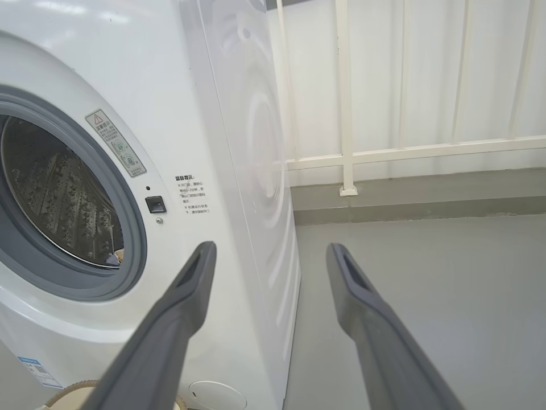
**Question:** If I'm looking through this camera, how far away is the white railing at (456, 147)?
**Answer:** 100.0 cm

**Question:** How far back from the lens is the surface at (214, 163)?
**Answer:** 27.9 cm

**Question:** Please tell me the depth of the surface at (202, 255) as seen from the camera.
**Answer:** 9.6 cm

**Question:** I want to know how far the surface at (147, 259) is from the camera.
**Answer:** 37.5 cm

